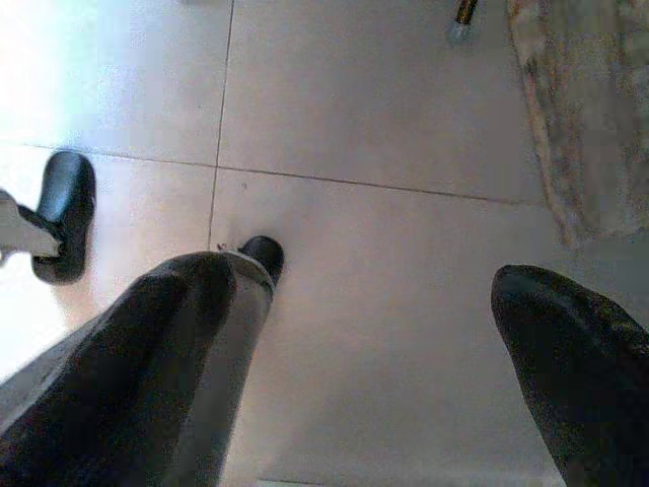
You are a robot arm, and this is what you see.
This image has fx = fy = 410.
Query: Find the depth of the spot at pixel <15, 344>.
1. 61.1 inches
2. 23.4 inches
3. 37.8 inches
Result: 2. 23.4 inches
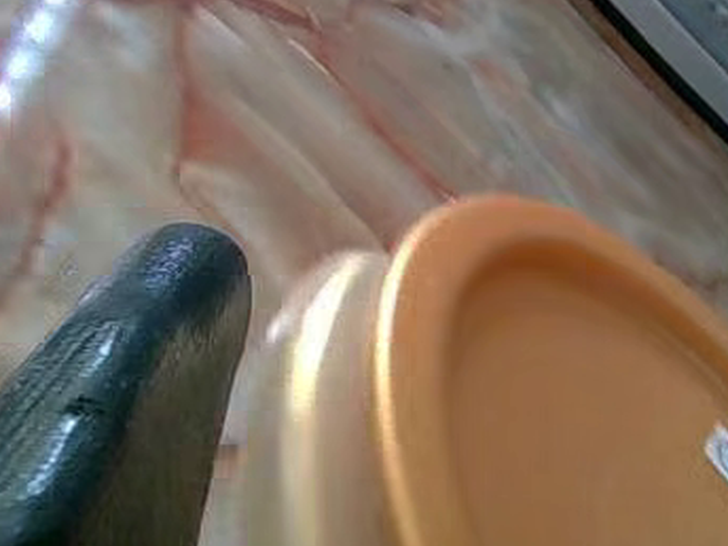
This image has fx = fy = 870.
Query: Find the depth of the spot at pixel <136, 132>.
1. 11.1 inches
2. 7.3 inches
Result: 2. 7.3 inches
